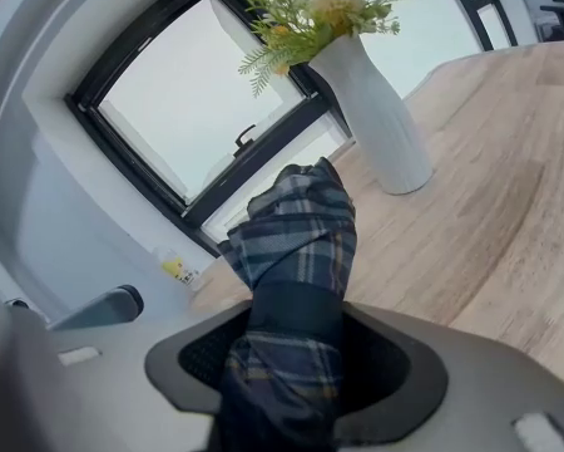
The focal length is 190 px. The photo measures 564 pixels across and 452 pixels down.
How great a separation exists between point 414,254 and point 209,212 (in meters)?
0.82

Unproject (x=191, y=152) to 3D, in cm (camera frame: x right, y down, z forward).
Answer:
(-42.4, -33.1, 79.2)

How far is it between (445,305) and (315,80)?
33.32 inches

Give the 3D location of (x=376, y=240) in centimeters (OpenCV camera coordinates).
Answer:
(13.2, 2.2, 24.6)

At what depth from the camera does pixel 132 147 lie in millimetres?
702

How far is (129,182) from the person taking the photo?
69.4cm

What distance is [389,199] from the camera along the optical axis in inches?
10.87

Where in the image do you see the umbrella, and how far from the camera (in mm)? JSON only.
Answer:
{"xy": [293, 244], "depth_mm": 96}

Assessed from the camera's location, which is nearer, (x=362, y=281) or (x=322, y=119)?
(x=362, y=281)

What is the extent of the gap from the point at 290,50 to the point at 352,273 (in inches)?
12.13

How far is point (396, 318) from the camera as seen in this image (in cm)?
7.7

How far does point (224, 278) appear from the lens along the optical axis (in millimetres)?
514

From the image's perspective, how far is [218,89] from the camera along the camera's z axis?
2.279 feet

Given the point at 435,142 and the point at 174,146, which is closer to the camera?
the point at 435,142

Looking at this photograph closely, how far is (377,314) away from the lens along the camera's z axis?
0.09 metres

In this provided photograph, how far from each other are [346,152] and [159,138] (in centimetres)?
81.0

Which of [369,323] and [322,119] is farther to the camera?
[322,119]

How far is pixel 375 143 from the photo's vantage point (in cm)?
22.3

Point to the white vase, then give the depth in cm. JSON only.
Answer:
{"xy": [381, 118], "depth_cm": 19.6}
